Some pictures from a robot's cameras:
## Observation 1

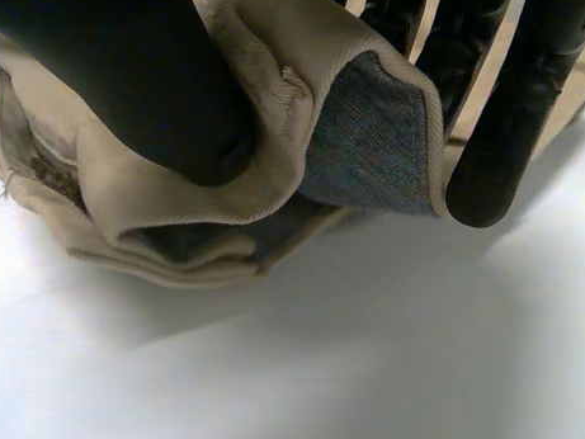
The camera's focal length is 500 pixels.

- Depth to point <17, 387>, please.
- Somewhere near 17.8 cm.
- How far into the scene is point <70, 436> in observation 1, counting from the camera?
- 16.6 cm from the camera.
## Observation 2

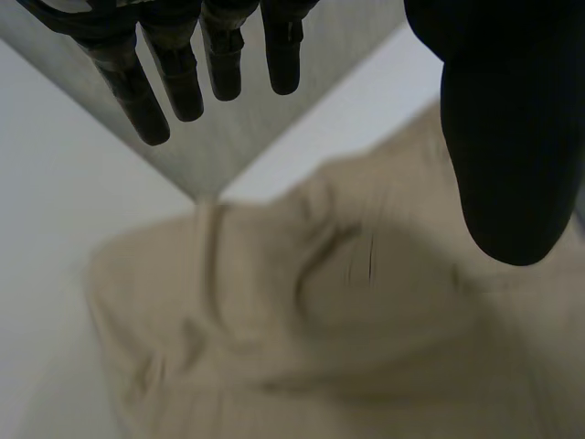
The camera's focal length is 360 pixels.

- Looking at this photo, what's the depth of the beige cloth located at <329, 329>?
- It's 18.8 cm away.
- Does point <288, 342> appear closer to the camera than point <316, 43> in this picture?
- Yes
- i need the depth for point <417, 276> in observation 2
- Estimated at 18.3 cm.
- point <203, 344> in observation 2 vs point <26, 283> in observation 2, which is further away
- Looks like point <26, 283> in observation 2.
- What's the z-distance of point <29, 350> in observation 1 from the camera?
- Close to 18.8 cm.
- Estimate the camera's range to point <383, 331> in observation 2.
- 17.6 cm.
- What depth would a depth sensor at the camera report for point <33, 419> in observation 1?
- It's 17.1 cm away.
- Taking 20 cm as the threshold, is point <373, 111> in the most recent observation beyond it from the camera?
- Yes
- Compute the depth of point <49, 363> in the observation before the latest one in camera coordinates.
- It's 18.4 cm away.
